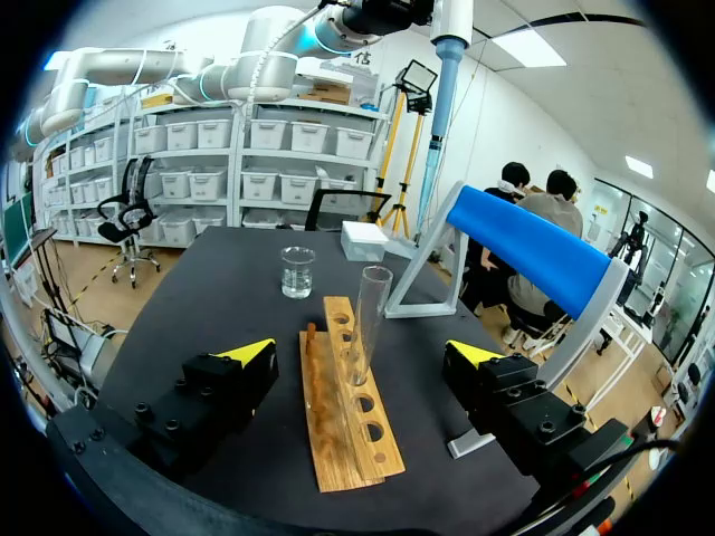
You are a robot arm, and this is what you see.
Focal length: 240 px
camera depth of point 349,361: 0.204 m.
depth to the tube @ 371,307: 0.162 m.
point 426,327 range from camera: 0.430 m.
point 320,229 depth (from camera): 1.231 m.
